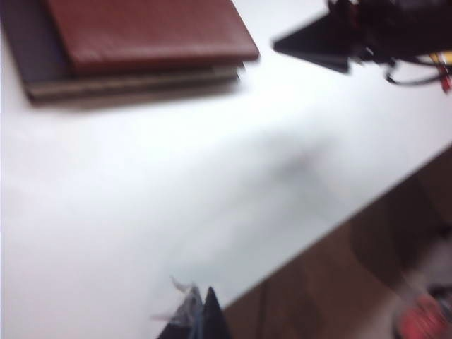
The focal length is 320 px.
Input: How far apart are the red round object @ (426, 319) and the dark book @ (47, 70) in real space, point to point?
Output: Somewhere around 1.453 meters.
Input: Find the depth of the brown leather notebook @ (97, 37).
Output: Estimated at 0.301 meters.
